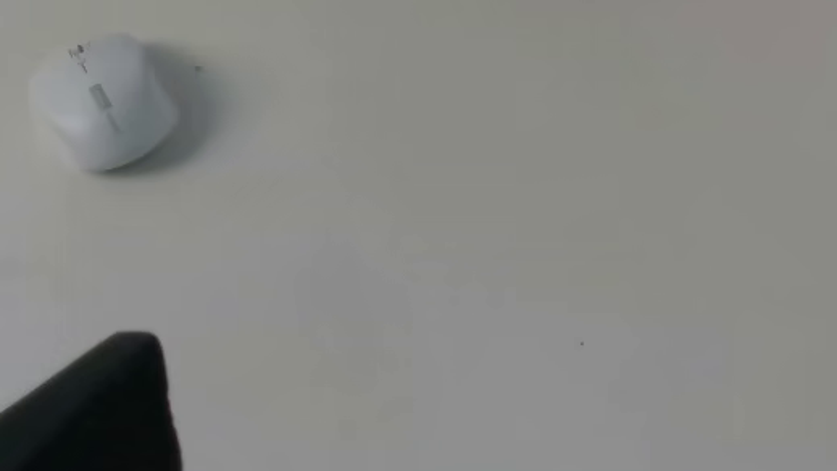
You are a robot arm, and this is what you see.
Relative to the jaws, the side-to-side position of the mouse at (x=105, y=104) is 200 mm left.
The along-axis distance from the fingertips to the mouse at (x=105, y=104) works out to 341 mm.
